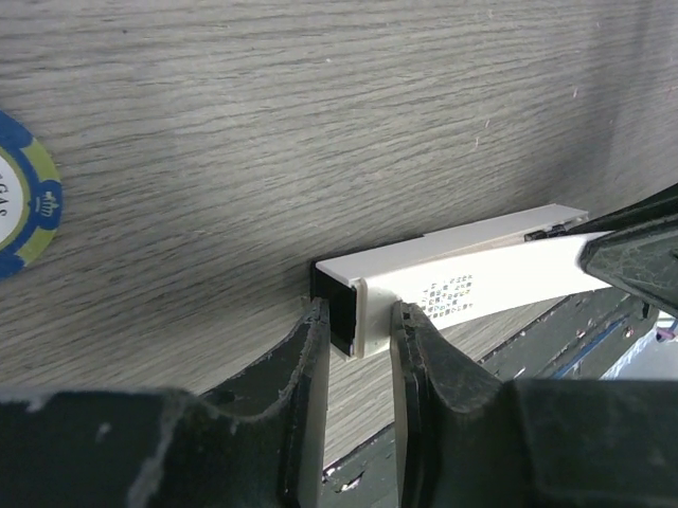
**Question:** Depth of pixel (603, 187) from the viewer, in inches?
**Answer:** 10.7

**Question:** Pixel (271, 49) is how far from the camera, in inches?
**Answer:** 4.9

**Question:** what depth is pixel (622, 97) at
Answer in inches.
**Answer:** 9.9

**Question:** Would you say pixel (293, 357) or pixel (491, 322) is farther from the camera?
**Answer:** pixel (491, 322)

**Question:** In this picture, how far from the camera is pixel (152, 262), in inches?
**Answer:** 4.9

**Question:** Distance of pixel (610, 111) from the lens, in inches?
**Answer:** 9.7

